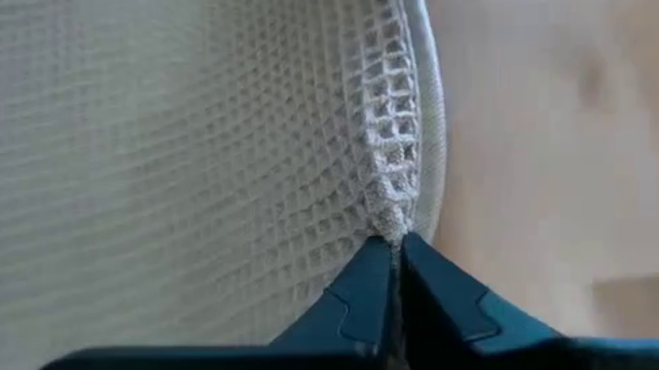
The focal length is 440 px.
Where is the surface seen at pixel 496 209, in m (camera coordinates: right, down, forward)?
(0.075, 0.011, 0.192)

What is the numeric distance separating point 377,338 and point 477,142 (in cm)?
16.0

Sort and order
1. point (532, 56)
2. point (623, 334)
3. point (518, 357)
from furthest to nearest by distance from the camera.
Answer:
point (532, 56) > point (623, 334) > point (518, 357)

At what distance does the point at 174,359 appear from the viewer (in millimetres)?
34

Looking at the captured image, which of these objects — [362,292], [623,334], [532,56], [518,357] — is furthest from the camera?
[532,56]

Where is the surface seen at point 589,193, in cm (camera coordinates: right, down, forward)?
(12.0, 0.4, 19.4)

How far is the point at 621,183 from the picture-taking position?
0.195 meters

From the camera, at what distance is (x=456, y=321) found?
6.3 cm

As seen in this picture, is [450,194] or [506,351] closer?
[506,351]

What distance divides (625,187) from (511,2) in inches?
4.36

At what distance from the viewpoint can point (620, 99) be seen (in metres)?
0.208

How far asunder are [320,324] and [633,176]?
19.8cm

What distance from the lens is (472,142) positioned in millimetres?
201

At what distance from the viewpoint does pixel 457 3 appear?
0.224 m

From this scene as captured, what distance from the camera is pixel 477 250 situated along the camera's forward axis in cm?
18.7

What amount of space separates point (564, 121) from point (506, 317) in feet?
0.570

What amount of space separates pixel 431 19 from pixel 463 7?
1.9 cm

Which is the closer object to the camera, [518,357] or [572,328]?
[518,357]

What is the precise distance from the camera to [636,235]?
0.617 ft

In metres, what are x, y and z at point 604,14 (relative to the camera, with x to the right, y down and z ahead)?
(0.147, -0.091, 0.223)

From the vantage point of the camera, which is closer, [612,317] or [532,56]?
[612,317]

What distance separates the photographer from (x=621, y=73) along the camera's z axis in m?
0.212

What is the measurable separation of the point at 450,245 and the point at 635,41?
0.496ft
